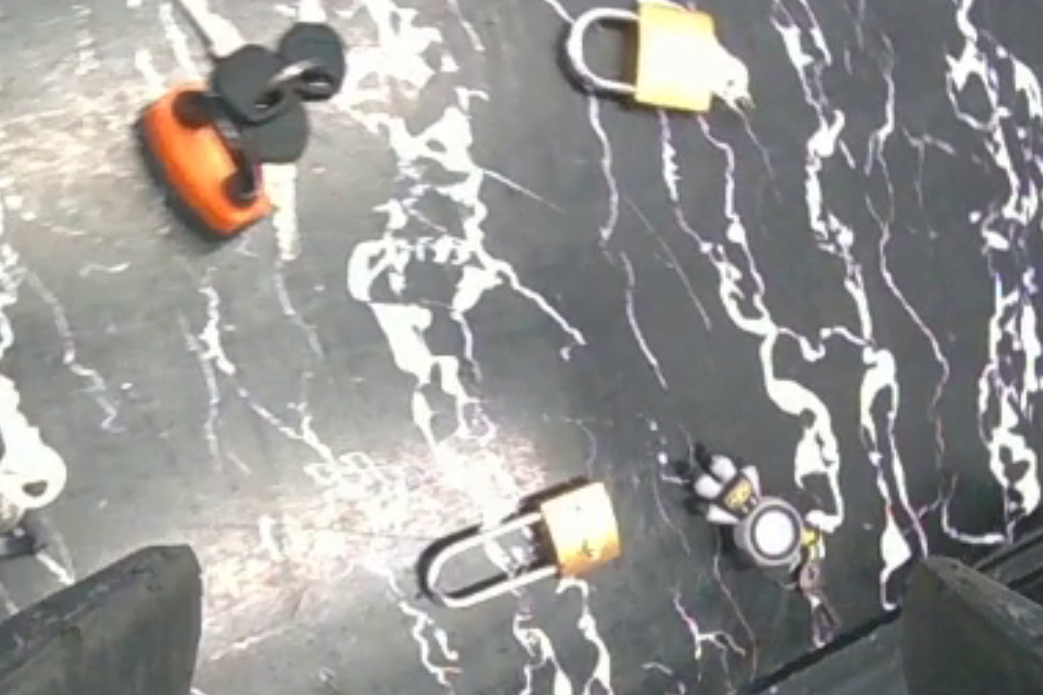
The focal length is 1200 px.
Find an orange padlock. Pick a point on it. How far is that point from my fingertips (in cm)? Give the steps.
Where the fingertips would meet: pixel (544, 581), depth ≈ 14.9 cm
Orange padlock: pixel (216, 186), depth ≈ 34.4 cm
Forward = object depth − fingertip depth = 34.4 − 14.9 = 19.5 cm
Right of the fingertips ≈ -9.8 cm
Down from the fingertips ≈ -9.1 cm
Straight-line distance = √(forward² + right² + down²) = √(19.5² + (-9.8)² + (-9.1)²) = 23.6 cm
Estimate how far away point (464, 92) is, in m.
0.42
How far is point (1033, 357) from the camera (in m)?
0.55
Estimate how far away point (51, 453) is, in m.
0.37
